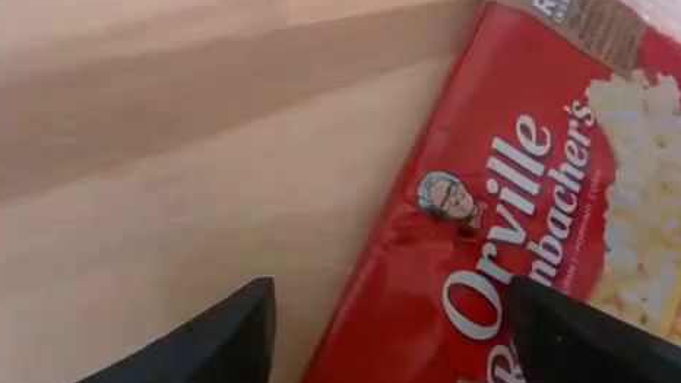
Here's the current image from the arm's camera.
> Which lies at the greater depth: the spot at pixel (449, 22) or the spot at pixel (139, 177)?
spot at pixel (449, 22)
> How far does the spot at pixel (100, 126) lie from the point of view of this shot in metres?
0.114
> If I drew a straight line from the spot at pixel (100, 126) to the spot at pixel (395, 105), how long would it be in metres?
0.073
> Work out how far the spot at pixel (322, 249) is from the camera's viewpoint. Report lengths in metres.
0.118
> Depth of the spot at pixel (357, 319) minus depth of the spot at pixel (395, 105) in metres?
-0.024
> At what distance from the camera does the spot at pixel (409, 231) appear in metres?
0.107
